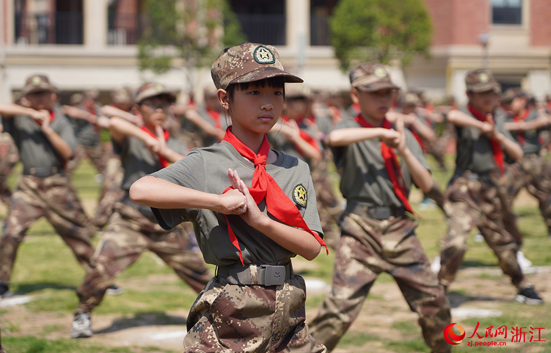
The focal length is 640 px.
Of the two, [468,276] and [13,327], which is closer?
[13,327]

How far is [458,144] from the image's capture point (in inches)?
274

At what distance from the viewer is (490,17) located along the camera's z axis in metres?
32.0

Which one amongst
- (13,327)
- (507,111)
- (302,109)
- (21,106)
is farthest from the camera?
(507,111)

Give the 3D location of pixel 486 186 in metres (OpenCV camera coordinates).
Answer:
(2.23, 0.11, 6.73)

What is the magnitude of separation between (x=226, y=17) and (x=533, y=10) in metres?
17.2

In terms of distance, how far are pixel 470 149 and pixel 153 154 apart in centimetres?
335

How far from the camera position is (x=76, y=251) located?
7.14m

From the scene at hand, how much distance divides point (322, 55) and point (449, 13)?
7.05 meters

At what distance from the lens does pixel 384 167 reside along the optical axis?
4.89 meters

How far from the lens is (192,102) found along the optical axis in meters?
18.1

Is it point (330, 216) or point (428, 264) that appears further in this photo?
point (330, 216)

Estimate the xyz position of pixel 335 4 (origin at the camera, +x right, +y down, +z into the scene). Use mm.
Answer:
(3423, -9843, 36406)

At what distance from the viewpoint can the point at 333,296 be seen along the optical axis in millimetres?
4598

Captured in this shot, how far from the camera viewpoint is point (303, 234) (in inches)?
117

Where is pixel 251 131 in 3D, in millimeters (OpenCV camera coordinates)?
(-116, -219, 3080)

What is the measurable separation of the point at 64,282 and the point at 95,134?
28.4 ft

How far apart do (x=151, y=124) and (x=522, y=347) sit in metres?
3.81

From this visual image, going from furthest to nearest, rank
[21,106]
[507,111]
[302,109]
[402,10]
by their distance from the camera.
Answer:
[402,10], [507,111], [302,109], [21,106]

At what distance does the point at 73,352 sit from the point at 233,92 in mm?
3375

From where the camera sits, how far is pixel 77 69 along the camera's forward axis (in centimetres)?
2894

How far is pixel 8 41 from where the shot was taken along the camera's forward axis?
96.4ft

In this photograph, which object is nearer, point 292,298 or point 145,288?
point 292,298
